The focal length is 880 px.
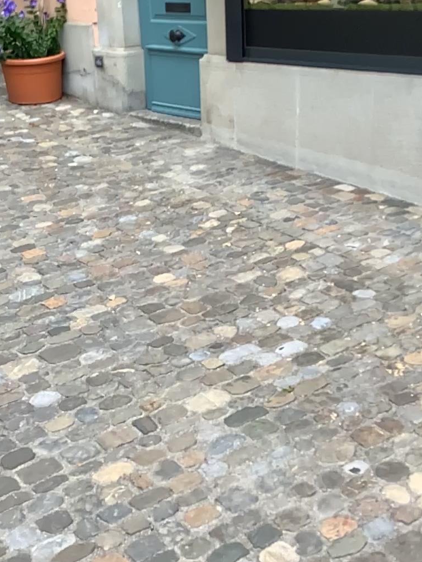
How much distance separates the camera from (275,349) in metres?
3.22

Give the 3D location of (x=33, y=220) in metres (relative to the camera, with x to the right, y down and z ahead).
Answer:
(-0.92, -0.31, 4.52)

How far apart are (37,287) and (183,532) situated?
172cm

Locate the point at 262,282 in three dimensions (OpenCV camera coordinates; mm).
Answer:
(218, 8, 3749)

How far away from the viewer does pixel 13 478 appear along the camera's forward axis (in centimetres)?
256

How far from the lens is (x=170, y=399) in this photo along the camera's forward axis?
2934 mm

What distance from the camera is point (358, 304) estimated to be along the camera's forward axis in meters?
3.53

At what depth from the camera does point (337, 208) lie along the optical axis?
182 inches

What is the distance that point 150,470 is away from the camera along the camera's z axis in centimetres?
259

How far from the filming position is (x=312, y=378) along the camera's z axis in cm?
303

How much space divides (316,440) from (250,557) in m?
0.55

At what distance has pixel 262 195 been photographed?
4839 mm

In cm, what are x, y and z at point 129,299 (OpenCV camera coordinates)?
(-34, 8, 364)

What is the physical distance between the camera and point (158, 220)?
14.8 ft
